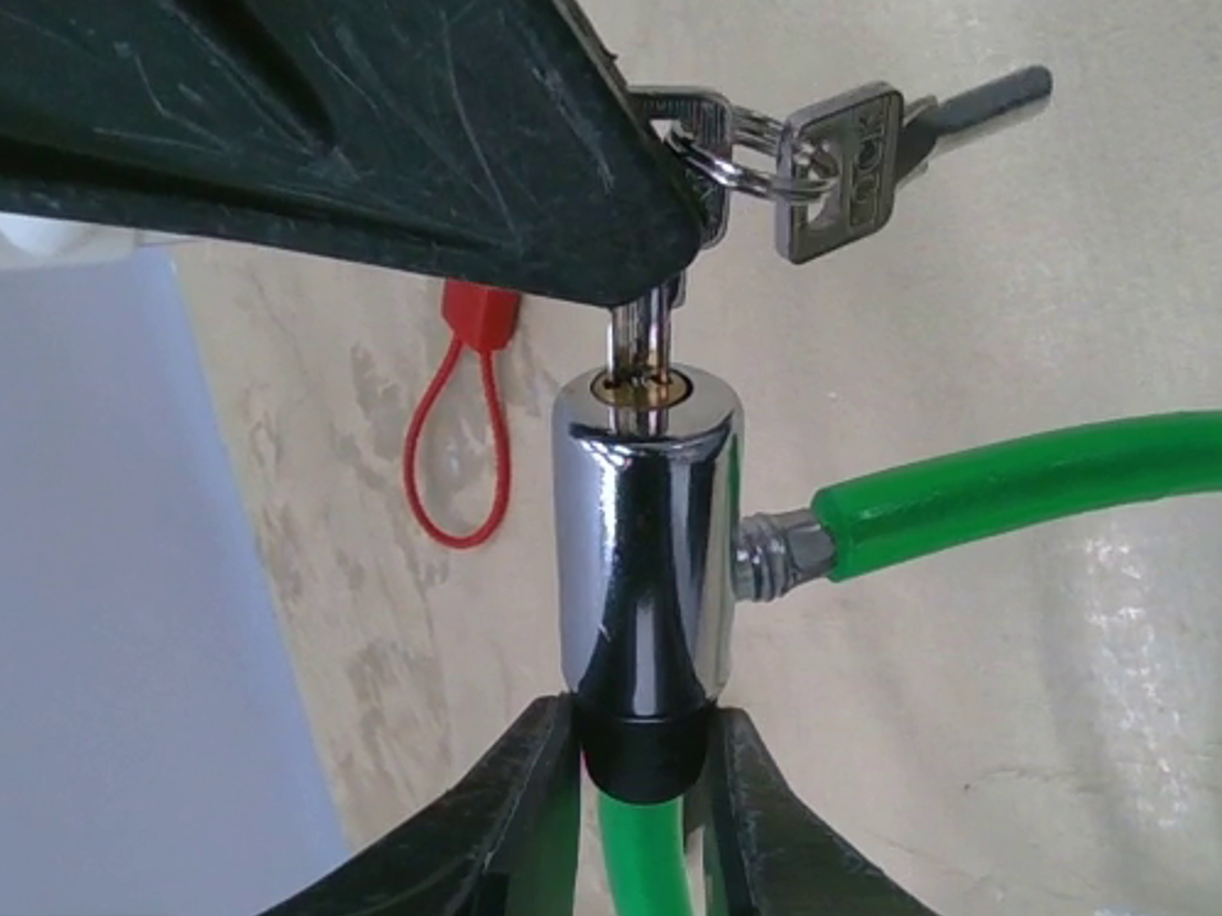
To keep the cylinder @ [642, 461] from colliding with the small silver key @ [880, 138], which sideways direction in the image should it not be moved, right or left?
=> right
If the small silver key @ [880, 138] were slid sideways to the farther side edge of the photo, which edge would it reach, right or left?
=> left
